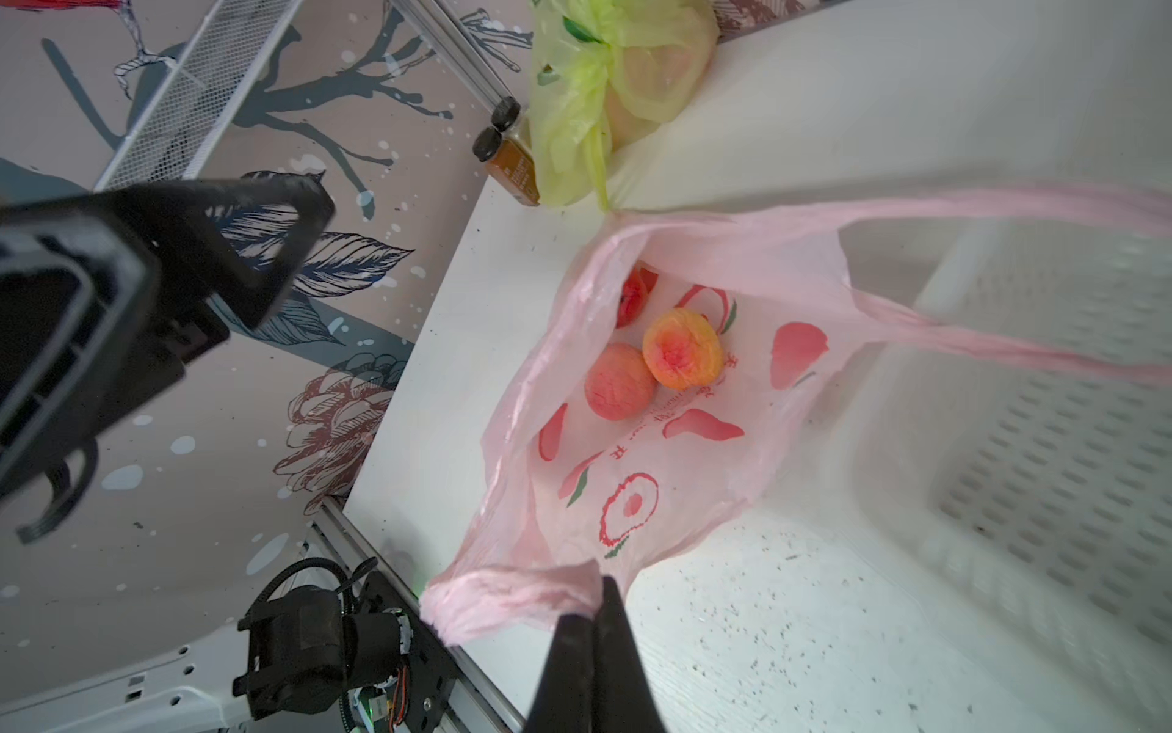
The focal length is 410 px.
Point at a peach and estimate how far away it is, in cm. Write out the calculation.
Pixel: (681, 344)
Edge pixels: (664, 314), (699, 385)
Apparent span = √((699 - 664)² + (385 - 314)²) = 79 px
Real span ≈ 6.4 cm
Distance from the camera = focal length · real span / apparent span = 410 · 6.4 / 79 = 33.2 cm
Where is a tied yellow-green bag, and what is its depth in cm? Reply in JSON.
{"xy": [620, 54], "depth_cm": 37.1}
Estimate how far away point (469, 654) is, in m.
0.410
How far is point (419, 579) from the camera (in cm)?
48.9
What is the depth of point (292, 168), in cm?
58.4
